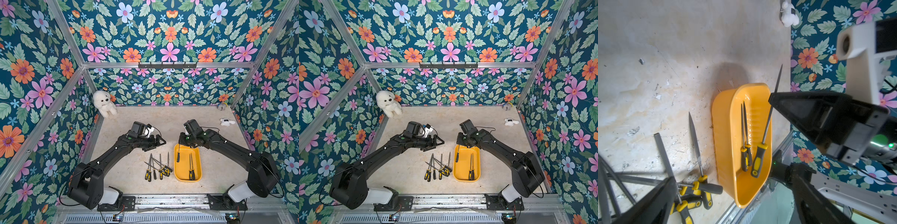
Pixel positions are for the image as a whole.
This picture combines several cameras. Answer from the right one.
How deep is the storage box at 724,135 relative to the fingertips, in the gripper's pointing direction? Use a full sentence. Looking down the gripper's axis, the fingertips are behind the storage box at 724,135 by 127 mm.
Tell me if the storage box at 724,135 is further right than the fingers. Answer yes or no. no
